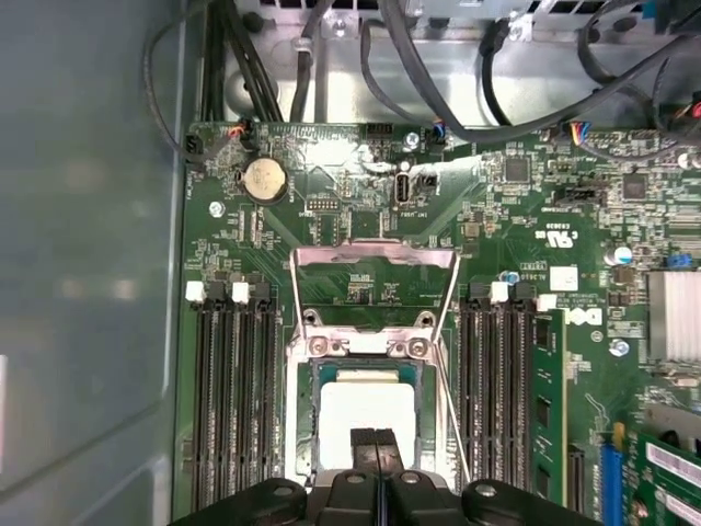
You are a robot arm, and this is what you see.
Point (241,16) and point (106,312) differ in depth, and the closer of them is point (106,312).
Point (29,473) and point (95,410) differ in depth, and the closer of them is point (29,473).
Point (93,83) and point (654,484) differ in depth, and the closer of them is point (93,83).
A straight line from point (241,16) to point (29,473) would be 22.1 cm long.
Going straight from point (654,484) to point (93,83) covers 25.4 cm.
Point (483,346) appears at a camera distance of 20.4 cm.
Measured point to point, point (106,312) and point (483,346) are 15.8 cm apart.
